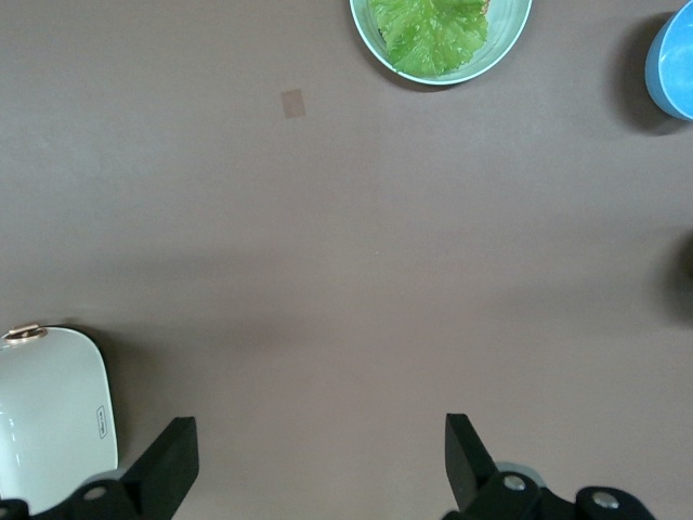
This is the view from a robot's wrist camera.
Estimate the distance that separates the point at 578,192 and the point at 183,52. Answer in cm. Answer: Somewhere around 49.5 centimeters.
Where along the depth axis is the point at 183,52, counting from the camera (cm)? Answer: Around 47.1 centimeters.
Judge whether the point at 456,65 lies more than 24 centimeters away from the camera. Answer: Yes.
